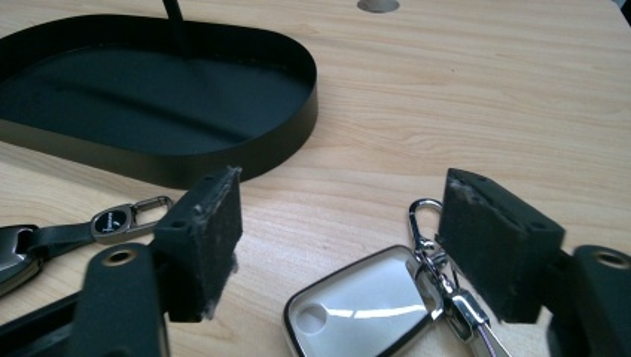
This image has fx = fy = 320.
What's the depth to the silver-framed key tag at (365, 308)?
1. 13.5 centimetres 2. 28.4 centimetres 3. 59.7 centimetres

1. 13.5 centimetres

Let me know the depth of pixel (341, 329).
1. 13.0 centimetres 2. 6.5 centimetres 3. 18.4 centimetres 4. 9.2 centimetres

1. 13.0 centimetres

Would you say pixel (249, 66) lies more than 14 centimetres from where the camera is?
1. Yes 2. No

1. Yes

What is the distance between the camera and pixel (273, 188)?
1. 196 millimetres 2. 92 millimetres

1. 196 millimetres

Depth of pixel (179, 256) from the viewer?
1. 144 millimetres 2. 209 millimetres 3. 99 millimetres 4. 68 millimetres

4. 68 millimetres

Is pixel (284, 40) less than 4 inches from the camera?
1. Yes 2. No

2. No

